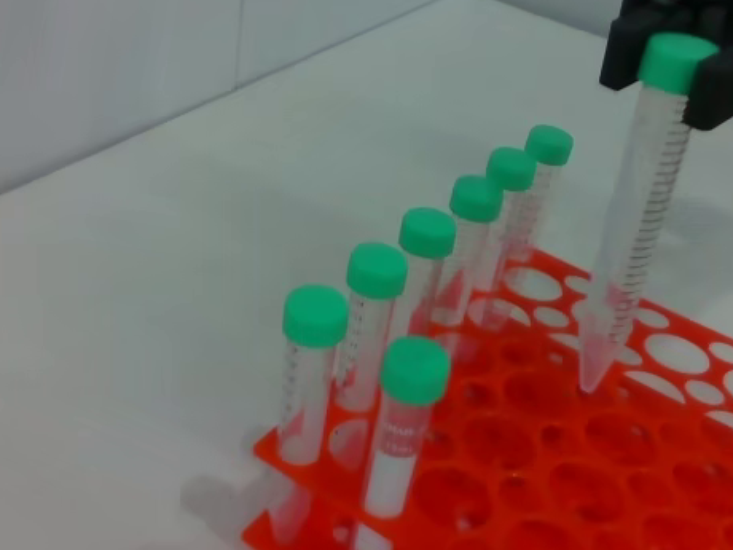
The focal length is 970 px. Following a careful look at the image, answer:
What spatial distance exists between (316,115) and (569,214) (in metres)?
0.192

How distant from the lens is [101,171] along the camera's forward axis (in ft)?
1.888

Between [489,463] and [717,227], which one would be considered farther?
[717,227]

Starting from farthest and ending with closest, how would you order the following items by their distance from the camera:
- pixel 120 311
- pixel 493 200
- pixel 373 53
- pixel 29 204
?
pixel 373 53 > pixel 29 204 > pixel 120 311 > pixel 493 200

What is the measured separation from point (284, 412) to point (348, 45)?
53.9 cm

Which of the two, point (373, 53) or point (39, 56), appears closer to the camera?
point (39, 56)

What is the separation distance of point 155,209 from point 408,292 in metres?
0.230

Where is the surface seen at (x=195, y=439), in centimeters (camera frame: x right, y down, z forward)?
(-7.2, 6.9, 41.2)

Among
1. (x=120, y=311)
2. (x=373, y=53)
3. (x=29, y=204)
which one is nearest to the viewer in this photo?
(x=120, y=311)

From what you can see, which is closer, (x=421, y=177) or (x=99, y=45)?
(x=99, y=45)

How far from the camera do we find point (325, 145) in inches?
25.78

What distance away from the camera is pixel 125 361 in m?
0.444

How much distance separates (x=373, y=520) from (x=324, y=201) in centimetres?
30.2

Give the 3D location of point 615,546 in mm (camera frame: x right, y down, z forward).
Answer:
(86, 94, 337)

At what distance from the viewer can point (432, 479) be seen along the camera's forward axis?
1.144 feet

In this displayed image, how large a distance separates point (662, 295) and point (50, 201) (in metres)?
0.355

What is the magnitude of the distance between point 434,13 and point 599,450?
612 mm

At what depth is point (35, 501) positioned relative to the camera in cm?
37.1

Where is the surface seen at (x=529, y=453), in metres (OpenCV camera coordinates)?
(0.061, 0.067, 0.362)

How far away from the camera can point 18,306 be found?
0.462 m

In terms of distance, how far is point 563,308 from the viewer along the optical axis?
0.456 m

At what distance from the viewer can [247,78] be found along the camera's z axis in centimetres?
70.8

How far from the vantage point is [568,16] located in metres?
0.975
